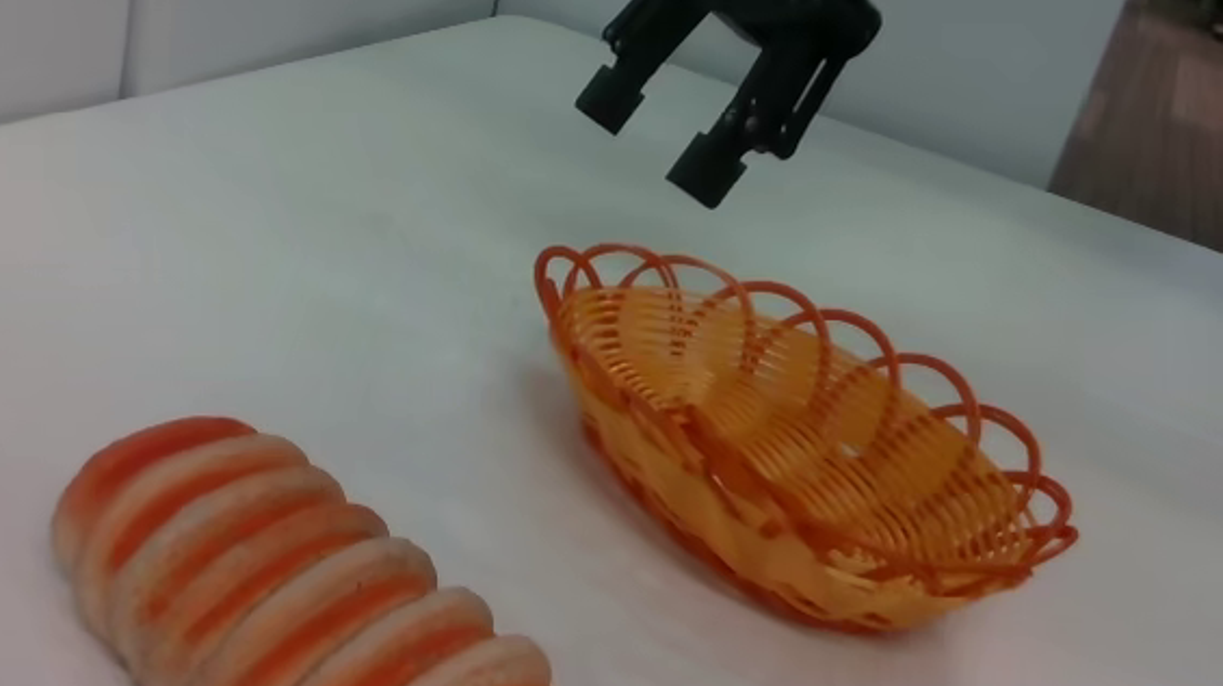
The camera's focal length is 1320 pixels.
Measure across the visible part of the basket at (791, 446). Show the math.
True size: about 14.8 cm
Edges: (543, 312), (1025, 577)
Apparent size = sqrt((1025 - 543)^2 + (577 - 312)^2) = 550 px
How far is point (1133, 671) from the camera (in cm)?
36.1
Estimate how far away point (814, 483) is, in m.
0.399
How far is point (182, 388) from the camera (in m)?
0.381
